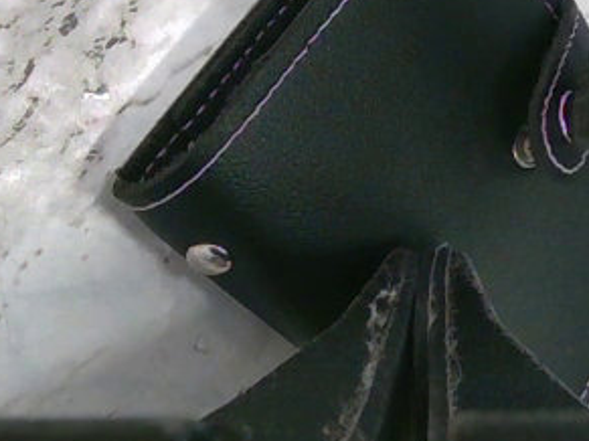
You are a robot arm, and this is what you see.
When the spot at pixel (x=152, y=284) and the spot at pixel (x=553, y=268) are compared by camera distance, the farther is the spot at pixel (x=553, y=268).
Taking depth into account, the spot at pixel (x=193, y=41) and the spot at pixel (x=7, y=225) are 3.7cm apart.
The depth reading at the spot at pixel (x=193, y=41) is 13.8cm.
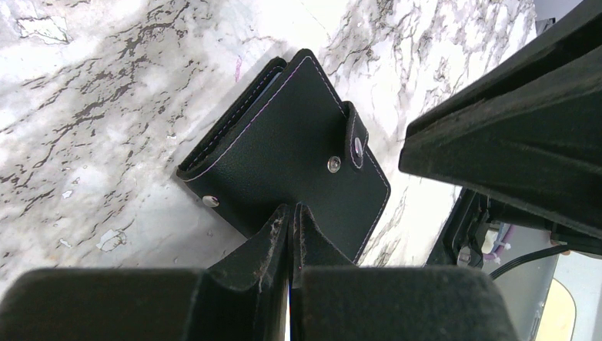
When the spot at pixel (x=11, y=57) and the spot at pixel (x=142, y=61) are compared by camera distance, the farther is the spot at pixel (x=142, y=61).
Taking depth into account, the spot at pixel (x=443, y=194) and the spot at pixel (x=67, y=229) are 28.0cm apart.
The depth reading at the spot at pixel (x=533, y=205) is 11.5cm.
